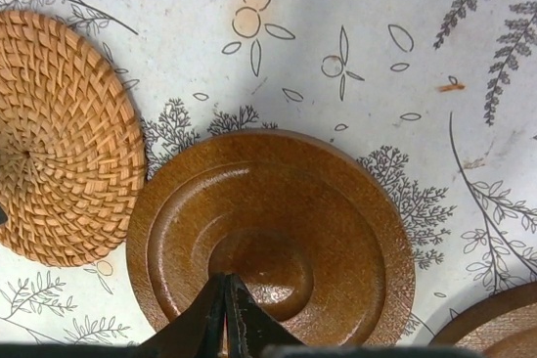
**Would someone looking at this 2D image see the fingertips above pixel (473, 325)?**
Yes

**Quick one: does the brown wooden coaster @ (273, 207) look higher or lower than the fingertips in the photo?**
Higher

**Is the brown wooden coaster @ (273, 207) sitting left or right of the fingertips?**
Right

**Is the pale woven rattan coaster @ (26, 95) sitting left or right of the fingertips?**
Left

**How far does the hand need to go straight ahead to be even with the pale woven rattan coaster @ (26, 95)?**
5.8 cm

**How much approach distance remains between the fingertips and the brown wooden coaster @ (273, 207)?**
1.1 cm

